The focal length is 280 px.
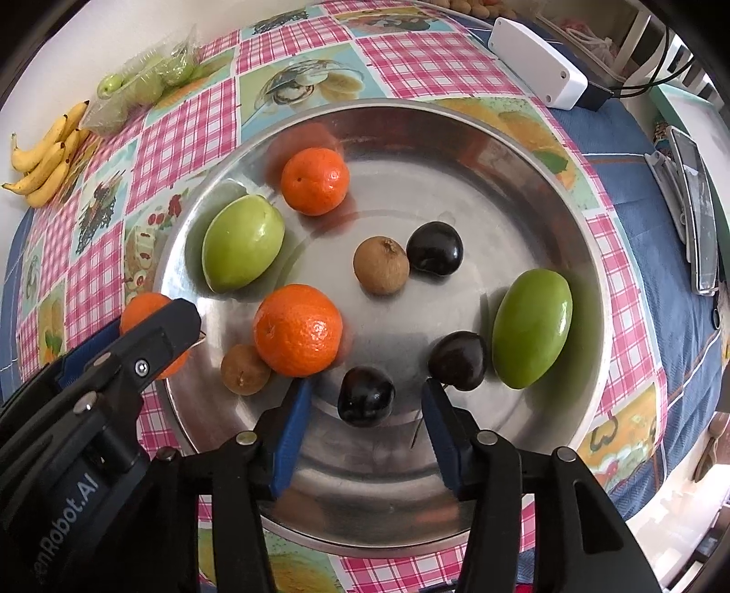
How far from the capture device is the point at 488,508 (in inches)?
1.84

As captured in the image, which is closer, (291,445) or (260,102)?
(291,445)

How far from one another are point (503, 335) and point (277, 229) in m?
0.12

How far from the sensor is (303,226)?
0.15 meters

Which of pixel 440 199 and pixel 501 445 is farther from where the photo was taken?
pixel 440 199

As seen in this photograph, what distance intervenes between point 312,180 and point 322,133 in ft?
0.13

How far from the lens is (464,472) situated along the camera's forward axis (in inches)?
2.51

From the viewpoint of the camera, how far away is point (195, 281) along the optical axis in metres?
0.13

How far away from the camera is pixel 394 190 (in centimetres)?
14.8

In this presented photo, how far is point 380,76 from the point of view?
16.7cm

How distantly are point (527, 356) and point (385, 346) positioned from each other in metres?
0.07

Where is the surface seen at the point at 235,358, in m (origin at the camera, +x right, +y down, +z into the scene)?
(-0.061, 0.021, 0.122)

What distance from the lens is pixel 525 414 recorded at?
0.12 m

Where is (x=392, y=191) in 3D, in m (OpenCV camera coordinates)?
(0.016, -0.069, 0.148)

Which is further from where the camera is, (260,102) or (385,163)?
(260,102)

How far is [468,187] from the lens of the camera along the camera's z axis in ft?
0.46

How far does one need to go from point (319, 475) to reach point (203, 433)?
6.3 cm

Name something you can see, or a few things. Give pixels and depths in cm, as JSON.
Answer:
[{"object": "brown longan", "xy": [381, 265], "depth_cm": 12.0}, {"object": "dark plum", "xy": [366, 396], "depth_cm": 11.0}]
